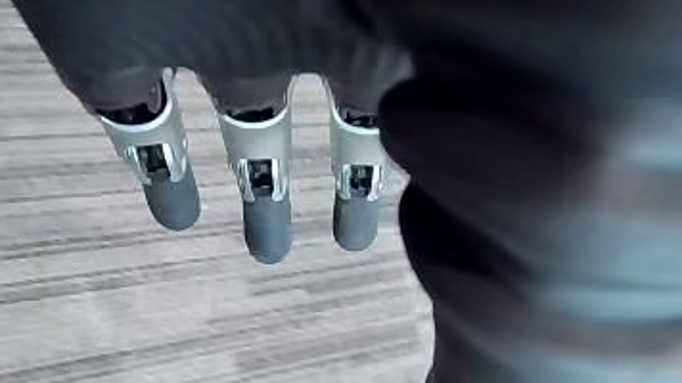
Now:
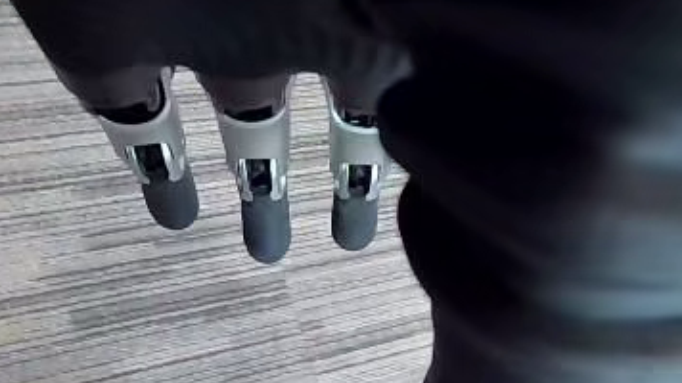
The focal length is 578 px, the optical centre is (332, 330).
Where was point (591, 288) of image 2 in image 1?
on the gripper
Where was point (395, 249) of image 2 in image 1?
hidden
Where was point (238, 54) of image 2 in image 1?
on the gripper
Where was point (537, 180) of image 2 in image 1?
on the gripper
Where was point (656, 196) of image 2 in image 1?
on the gripper
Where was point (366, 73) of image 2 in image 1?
on the gripper
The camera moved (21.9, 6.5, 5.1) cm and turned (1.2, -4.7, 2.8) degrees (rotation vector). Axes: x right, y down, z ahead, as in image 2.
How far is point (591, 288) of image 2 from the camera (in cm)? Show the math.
Match in image 1: it moves with the camera, so can't triangulate
Estimated depth ≈ 7.4 cm
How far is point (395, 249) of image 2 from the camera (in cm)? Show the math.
Match in image 1: hidden, so can't triangulate
Estimated depth ≈ 66.0 cm
